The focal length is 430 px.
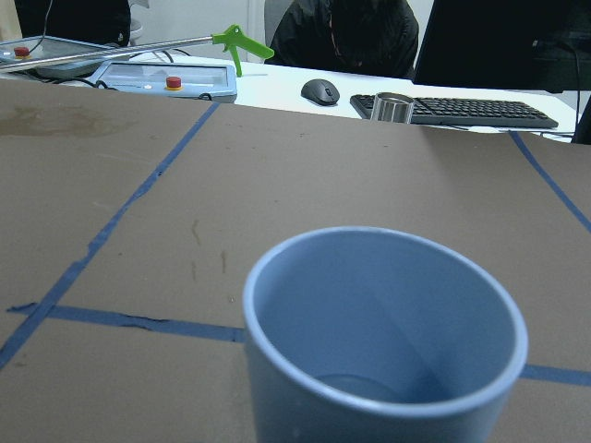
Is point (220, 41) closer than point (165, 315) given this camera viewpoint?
No

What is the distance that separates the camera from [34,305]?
251 mm

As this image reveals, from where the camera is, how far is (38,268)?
0.278 meters

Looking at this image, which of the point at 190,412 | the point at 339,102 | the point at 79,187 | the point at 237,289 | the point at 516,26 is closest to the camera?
the point at 190,412

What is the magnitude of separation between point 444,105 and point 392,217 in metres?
0.687

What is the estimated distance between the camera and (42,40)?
109.1 cm

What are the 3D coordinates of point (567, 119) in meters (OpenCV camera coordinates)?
(0.630, -0.234, 0.991)

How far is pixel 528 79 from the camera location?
0.669 meters

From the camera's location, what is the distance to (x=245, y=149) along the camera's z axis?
466 mm

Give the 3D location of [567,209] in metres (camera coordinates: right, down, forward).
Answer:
(0.264, -0.011, 0.416)

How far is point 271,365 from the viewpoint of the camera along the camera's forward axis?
11.3cm

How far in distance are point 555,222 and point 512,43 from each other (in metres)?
0.359

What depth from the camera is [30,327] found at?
237mm

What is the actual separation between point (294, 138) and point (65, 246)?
284 millimetres

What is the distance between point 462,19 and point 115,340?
1.929ft

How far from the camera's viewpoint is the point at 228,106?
577 millimetres

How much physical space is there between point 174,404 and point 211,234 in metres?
0.145

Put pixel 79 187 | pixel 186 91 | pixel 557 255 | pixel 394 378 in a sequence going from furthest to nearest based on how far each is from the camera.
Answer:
pixel 186 91 → pixel 79 187 → pixel 557 255 → pixel 394 378

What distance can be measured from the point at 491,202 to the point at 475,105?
0.662 meters

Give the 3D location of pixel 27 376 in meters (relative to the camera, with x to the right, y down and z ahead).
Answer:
(-0.134, 0.078, 0.212)

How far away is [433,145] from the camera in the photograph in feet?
1.727

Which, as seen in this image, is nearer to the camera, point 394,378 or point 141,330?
point 394,378

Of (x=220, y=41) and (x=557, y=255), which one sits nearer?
(x=557, y=255)
